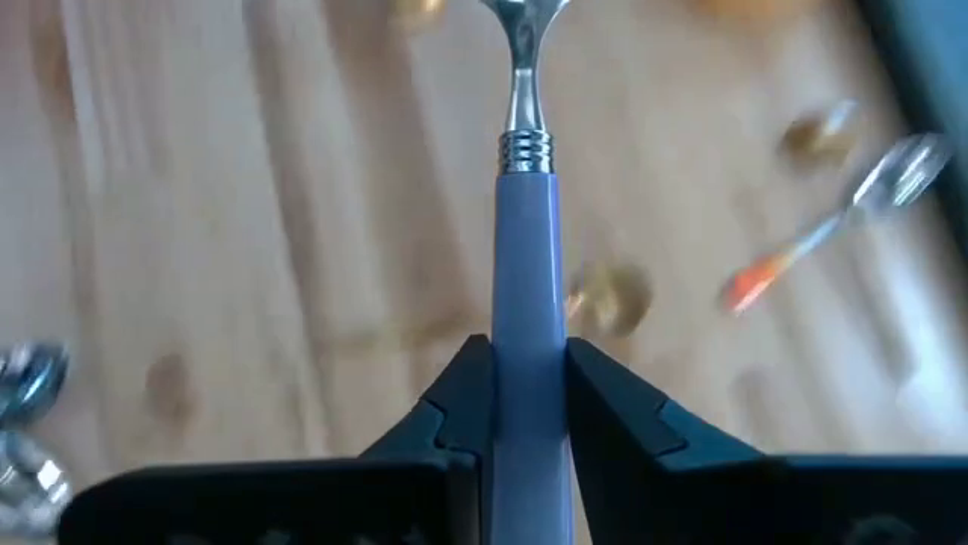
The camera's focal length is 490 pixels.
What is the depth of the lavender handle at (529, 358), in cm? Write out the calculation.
Physical size ≈ 1.3 cm
Edges: (496, 358), (563, 358)
Size in pixels = 563 − 496 = 67 px
Distance from the camera = focal length × physical size ÷ size in pixels = 490 × 1.3 ÷ 67 = 9.5 cm
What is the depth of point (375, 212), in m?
0.262
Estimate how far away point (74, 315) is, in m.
0.228
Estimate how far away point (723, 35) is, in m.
0.324
